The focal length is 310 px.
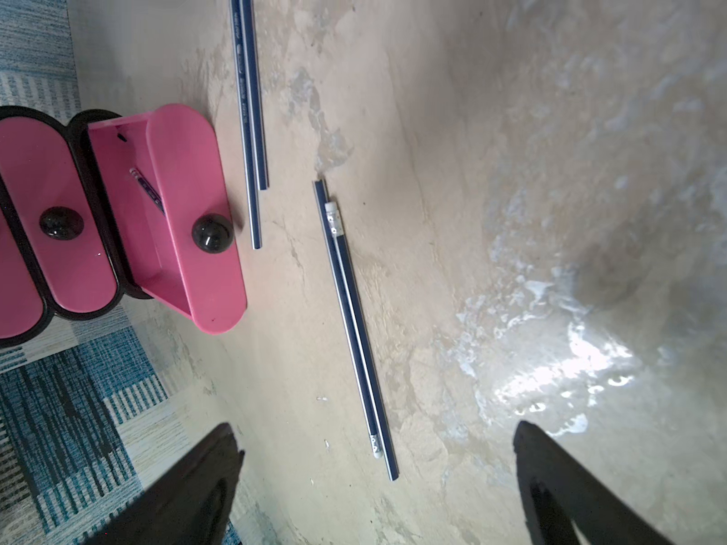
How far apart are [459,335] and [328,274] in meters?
0.098

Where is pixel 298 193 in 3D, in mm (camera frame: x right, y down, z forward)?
(-44, -51, 211)

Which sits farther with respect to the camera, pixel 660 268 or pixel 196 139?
pixel 196 139

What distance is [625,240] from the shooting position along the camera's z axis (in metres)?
0.102

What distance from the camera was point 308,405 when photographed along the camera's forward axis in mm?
291

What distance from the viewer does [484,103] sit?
11.9 cm

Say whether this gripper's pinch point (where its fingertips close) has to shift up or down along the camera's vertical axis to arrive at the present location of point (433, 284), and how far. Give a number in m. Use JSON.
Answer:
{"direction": "up", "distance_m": 0.044}

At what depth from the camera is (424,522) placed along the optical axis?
0.225 m

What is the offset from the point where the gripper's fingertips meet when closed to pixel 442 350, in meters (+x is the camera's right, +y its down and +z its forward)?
(0.039, -0.010, 0.072)

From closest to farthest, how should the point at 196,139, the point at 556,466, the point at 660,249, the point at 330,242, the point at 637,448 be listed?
the point at 556,466 < the point at 660,249 < the point at 637,448 < the point at 330,242 < the point at 196,139

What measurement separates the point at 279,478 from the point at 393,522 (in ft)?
0.680

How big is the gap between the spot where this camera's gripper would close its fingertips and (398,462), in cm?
15.3

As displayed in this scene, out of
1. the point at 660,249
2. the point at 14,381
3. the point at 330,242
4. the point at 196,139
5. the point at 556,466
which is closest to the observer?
the point at 556,466

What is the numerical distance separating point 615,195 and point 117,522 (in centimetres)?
15.6

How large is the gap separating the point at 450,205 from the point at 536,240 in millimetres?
39

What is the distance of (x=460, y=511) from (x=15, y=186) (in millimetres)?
452

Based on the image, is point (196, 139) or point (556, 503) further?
point (196, 139)

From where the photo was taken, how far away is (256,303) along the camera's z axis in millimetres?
299

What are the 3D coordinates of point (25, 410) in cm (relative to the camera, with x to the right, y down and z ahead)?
(-71.7, 27.5, 68.2)

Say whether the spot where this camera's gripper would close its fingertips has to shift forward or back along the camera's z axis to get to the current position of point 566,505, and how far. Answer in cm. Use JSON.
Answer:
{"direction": "back", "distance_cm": 2.5}

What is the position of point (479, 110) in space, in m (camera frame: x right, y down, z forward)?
(0.047, -0.061, 0.121)

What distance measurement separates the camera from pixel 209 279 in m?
0.274

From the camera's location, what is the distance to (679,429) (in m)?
0.107

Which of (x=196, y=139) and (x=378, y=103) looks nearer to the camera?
(x=378, y=103)

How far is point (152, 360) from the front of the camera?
73.6 cm

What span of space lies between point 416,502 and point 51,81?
2.408 feet

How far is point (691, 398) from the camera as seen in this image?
10.2 cm
